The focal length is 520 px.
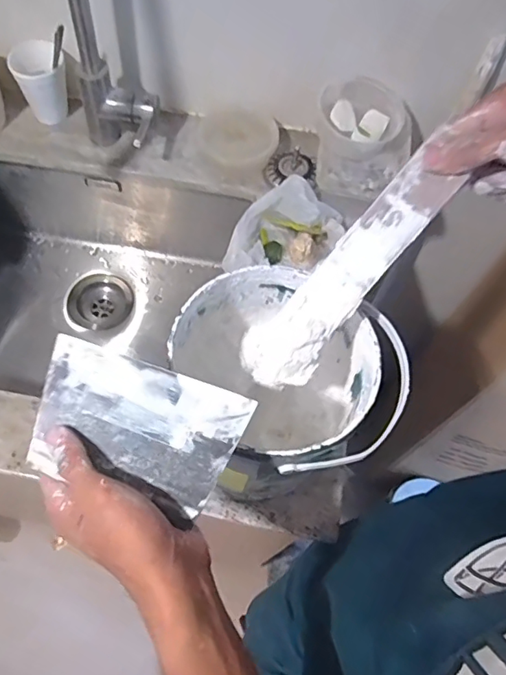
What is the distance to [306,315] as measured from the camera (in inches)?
16.38

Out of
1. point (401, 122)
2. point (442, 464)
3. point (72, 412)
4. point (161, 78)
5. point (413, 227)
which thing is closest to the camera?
point (72, 412)

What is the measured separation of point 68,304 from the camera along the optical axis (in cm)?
89.7

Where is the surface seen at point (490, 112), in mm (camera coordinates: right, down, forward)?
(151, -144, 366)

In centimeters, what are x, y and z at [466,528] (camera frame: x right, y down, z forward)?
(15.6, 14.3, 39.6)

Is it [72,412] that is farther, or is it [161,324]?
[161,324]

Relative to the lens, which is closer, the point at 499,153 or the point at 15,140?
the point at 499,153

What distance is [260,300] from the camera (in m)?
0.500

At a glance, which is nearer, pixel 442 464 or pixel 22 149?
pixel 22 149

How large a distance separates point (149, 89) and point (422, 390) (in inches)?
29.10

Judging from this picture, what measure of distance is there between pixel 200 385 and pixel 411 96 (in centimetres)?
61.6

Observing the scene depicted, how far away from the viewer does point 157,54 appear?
77.3cm

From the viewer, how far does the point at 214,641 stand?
0.934 feet

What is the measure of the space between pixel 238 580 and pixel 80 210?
0.874 metres

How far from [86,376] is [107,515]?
10.0 cm

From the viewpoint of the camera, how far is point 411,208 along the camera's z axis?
389 mm

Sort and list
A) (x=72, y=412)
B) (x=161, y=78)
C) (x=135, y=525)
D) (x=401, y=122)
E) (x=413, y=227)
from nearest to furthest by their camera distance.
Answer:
(x=135, y=525) → (x=72, y=412) → (x=413, y=227) → (x=401, y=122) → (x=161, y=78)

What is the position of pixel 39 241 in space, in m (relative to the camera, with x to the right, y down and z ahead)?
(-0.399, -0.178, 0.940)

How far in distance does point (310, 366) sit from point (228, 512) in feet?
0.715

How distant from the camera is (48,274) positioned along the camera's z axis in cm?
91.6

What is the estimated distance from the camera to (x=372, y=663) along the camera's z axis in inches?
13.86

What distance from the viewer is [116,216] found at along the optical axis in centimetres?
87.7

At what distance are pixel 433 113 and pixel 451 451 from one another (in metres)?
0.656
